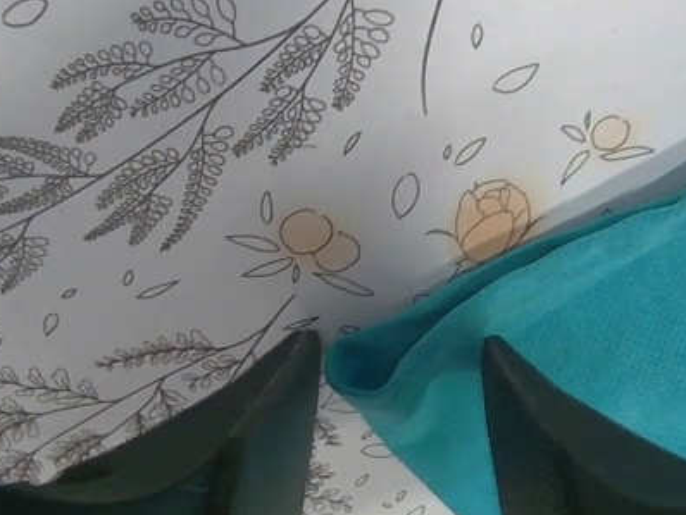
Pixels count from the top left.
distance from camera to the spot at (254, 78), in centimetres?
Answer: 12.2 centimetres.
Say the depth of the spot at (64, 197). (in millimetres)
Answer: 132 millimetres.
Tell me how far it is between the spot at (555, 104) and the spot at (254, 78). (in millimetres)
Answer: 57 millimetres.
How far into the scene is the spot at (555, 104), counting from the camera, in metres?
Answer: 0.127 metres.
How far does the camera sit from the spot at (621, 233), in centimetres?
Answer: 13.5 centimetres.
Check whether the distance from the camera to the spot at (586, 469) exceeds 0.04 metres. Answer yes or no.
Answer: Yes.
